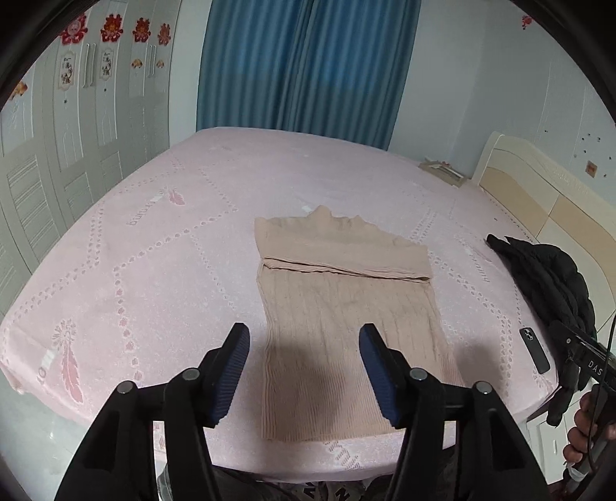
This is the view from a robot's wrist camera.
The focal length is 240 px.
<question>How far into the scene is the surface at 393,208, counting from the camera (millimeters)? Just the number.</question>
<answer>758</answer>
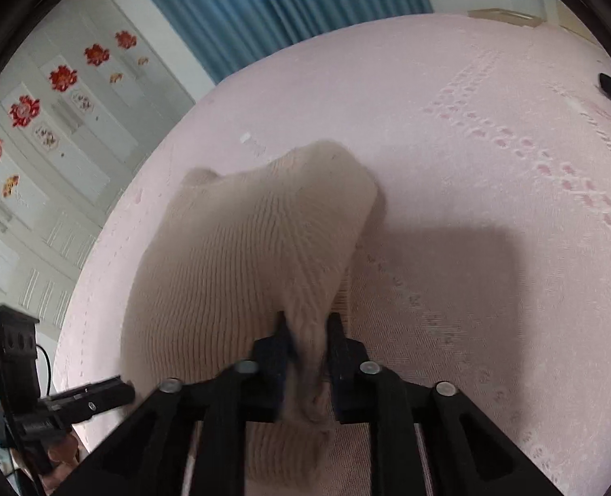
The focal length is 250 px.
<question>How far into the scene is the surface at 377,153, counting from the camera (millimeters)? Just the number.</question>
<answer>231</answer>
